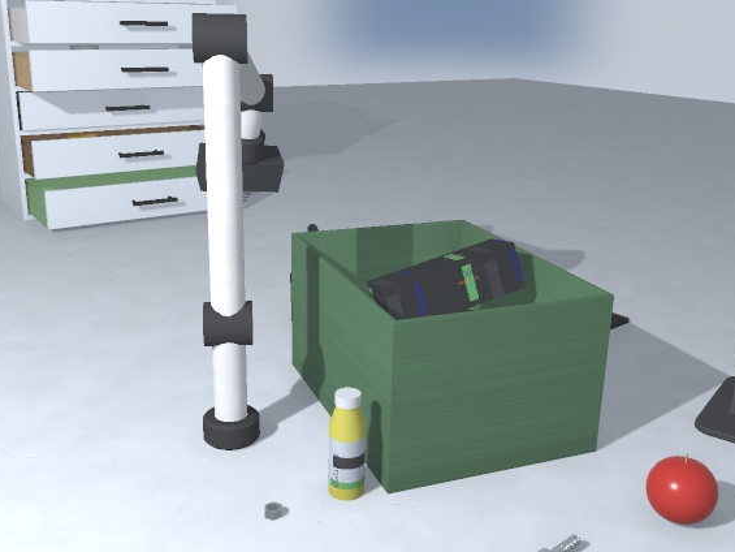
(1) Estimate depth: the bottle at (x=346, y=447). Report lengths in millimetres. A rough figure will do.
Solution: Approx. 957 millimetres.
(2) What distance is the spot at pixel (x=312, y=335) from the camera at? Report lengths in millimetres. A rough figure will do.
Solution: Approx. 1223 millimetres.
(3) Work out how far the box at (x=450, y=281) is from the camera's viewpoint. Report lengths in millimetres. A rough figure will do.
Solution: Approx. 1126 millimetres.
